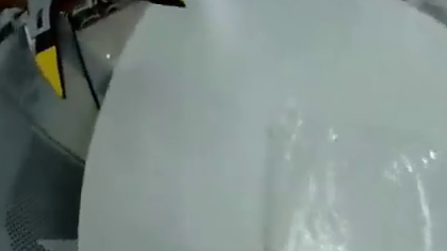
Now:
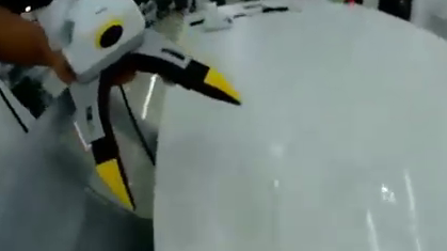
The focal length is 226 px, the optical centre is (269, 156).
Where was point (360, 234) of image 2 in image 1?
[338, 180]
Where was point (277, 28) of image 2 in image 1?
out of view
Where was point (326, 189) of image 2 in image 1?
[297, 124]
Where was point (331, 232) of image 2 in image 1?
[300, 174]
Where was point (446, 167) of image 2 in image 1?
[439, 123]
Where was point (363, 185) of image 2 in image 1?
[343, 125]
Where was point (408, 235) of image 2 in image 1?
[399, 188]
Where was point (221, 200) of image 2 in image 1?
[168, 131]
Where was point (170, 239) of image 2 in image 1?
[104, 177]
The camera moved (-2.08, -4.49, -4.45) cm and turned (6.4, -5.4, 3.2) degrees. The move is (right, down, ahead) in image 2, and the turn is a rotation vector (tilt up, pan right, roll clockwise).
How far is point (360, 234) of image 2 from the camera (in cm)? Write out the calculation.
In image 1: (338, 180)
Lens distortion: too large to triangulate
Depth by eye ≈ 20.4 cm
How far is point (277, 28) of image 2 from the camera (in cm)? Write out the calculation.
In image 1: out of view, so can't triangulate
Depth by eye ≈ 71.2 cm
